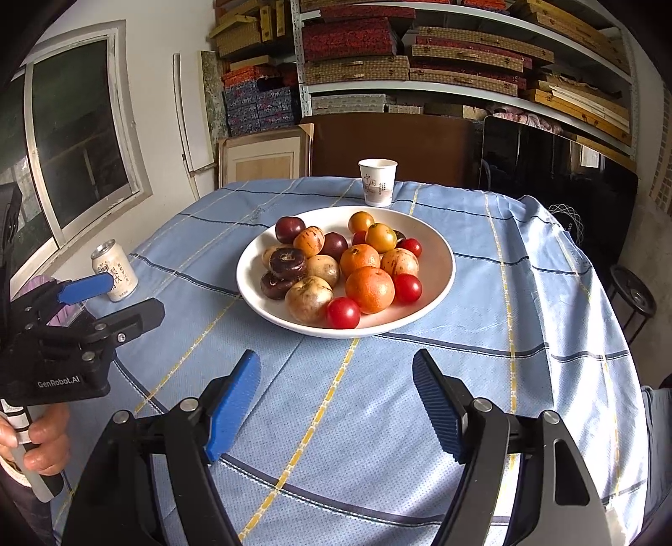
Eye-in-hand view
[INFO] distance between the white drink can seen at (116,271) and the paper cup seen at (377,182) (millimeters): 478
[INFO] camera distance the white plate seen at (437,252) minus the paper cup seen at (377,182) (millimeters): -142
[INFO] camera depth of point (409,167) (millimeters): 1158
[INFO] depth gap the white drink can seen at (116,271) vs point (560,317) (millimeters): 67
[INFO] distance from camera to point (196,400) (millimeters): 73
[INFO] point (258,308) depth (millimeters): 234
